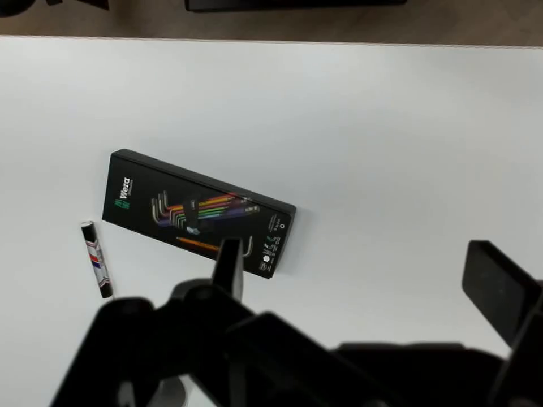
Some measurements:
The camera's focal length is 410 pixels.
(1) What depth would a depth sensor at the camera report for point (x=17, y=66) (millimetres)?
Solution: 557
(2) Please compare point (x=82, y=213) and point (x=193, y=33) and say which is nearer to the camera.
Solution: point (x=82, y=213)
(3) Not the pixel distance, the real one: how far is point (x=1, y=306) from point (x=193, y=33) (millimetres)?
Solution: 966
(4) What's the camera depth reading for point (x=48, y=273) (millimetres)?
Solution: 647
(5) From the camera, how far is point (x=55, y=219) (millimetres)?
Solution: 615
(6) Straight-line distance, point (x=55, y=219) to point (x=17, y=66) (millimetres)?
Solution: 214
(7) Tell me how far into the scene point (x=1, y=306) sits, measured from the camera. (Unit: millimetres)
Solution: 686
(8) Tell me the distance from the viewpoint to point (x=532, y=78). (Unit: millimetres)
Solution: 444
